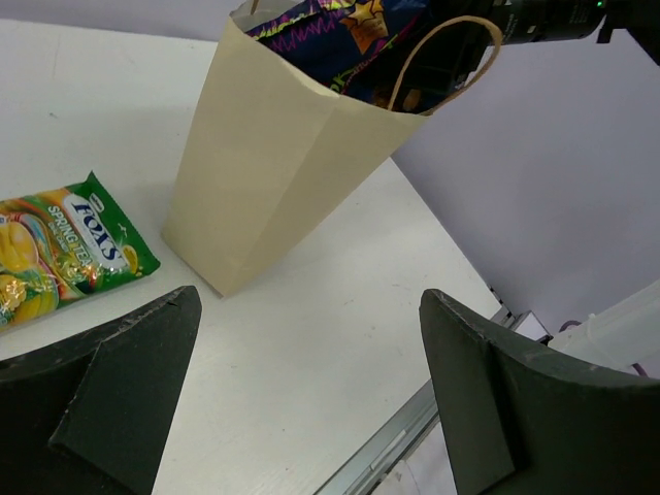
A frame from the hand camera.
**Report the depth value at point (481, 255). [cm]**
I'd estimate 84.9 centimeters.

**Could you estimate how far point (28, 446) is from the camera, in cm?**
Roughly 6.6 centimeters from the viewpoint.

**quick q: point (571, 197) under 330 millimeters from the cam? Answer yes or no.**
No.

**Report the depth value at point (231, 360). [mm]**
About 447 millimeters.

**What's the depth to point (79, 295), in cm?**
Point (79, 295) sits about 38.1 centimeters away.

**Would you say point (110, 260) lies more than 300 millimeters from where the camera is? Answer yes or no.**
Yes.

